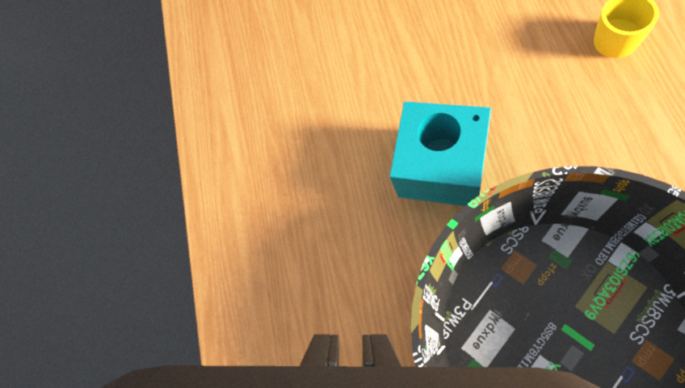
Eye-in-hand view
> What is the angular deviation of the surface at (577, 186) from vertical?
5°.
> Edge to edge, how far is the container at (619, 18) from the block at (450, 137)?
10.9cm.
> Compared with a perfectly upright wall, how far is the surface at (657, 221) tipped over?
8°.
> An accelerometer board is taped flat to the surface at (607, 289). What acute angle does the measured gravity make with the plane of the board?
90°.
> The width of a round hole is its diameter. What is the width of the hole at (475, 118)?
0.5cm.
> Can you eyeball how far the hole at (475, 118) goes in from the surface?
0.8cm.
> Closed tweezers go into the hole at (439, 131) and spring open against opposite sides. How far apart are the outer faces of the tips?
3.0cm.
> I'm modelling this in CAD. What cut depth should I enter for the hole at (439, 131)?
4.6cm.
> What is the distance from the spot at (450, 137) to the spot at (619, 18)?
16.2cm.
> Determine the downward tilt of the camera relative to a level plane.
68°.
